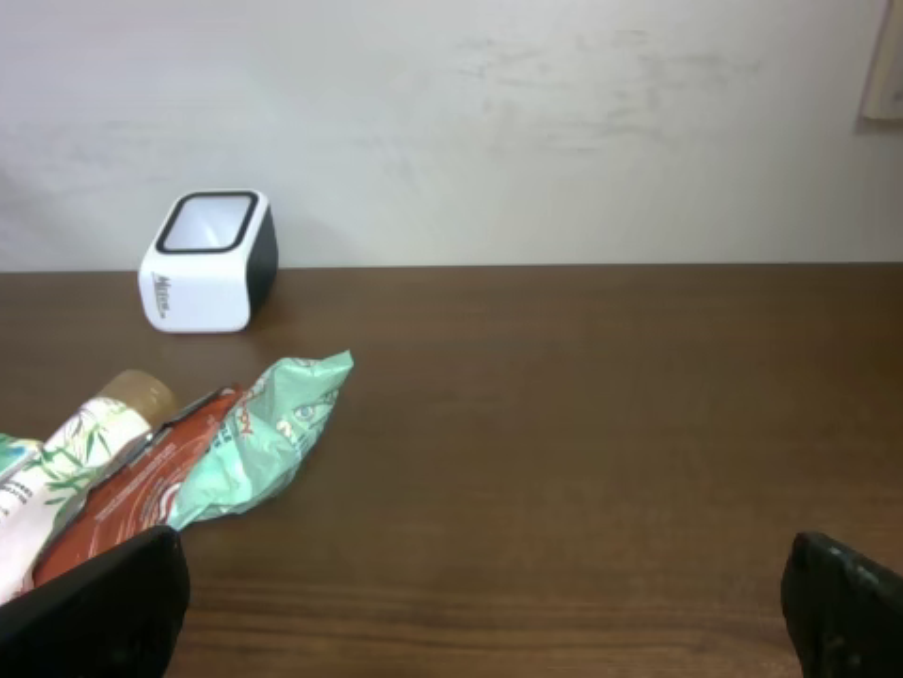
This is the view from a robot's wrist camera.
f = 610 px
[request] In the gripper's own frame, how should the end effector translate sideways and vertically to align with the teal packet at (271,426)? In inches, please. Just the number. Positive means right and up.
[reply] -4.5, -4.3
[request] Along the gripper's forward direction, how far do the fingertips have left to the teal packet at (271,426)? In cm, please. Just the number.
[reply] 20.6
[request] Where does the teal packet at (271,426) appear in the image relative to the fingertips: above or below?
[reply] above
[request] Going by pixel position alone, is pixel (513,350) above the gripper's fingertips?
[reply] yes
